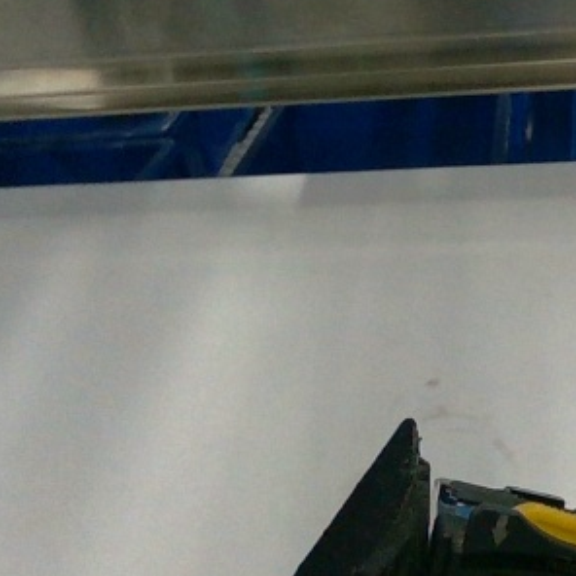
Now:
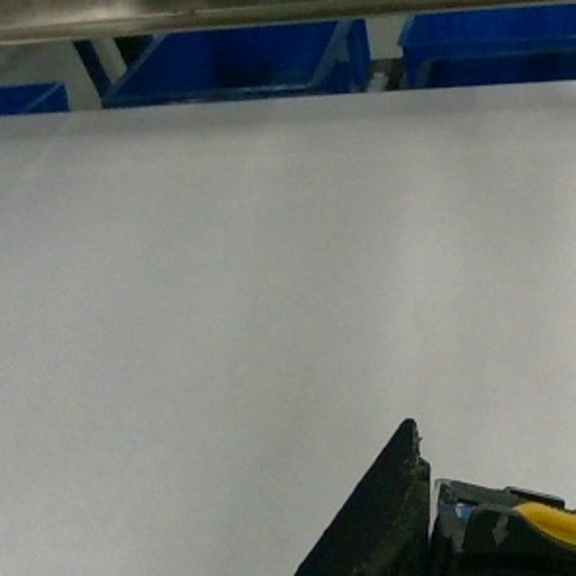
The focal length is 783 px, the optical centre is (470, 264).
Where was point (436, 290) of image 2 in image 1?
out of view
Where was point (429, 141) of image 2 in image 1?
[77, 245]
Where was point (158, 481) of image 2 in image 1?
out of view
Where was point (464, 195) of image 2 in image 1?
[80, 312]
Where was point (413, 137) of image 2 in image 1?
[63, 240]
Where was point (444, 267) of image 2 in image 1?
[19, 401]
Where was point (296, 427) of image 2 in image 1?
out of view
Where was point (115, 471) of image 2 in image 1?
out of view
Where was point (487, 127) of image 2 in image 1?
[142, 229]
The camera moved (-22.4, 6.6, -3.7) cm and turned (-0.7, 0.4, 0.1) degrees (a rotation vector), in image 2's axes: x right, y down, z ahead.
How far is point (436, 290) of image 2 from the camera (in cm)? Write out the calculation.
Match in image 1: out of view, so can't triangulate
Depth: about 42.9 cm
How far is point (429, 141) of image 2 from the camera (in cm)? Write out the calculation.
Match in image 1: (77, 245)
Lens distortion: small
Corrected for the turn = (77, 245) rotated by (0.7, -0.4, -0.1) degrees = (70, 236)
Disparity in x = 70 - 429 = -359 px
Pixels from centre = 70 - 470 = -400 px
Depth = (focal length * move right - pixels from centre * move ahead) / disparity = (783 * (-22.4) - (-400) * (-3.7)) / (-359) = (-17539.2 - 1480) / (-359) = -19019.2 / (-359) = 53.0 cm
